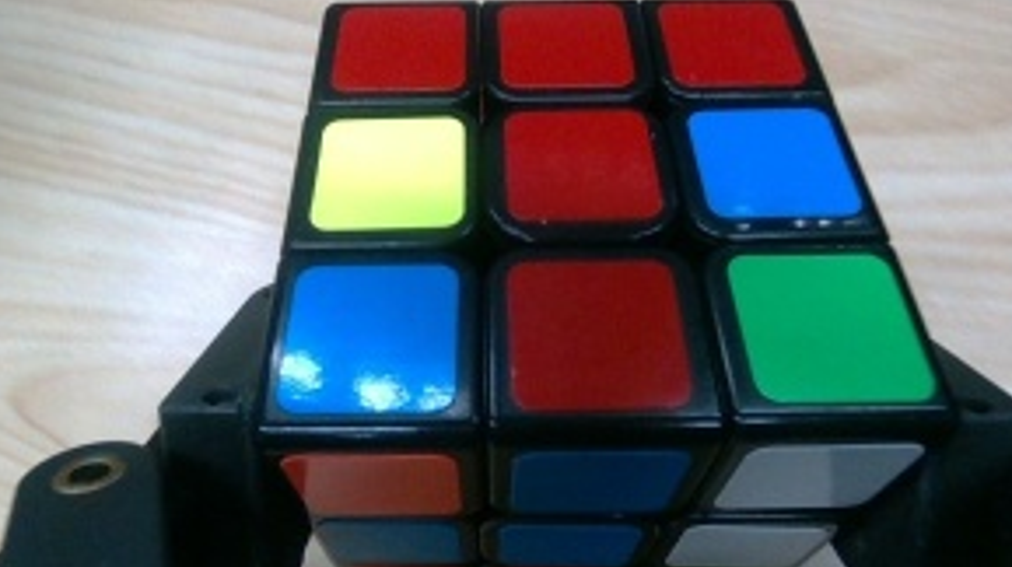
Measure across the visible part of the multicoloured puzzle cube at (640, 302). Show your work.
True span: about 5.2 cm
Opposite edges: (278, 302), (912, 302)
Apparent span = 912 - 278 = 634 px
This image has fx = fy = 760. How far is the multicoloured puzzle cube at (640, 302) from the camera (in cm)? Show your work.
Depth = focal length * true span / apparent span = 760 * 5.2 / 634 = 6.2 cm
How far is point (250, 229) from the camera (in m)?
0.160
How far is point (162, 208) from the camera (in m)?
0.164
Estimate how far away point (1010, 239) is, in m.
0.150
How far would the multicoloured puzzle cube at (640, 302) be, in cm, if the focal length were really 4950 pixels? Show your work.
Depth = focal length * true span / apparent span = 4950 * 5.2 / 634 = 40.6 cm
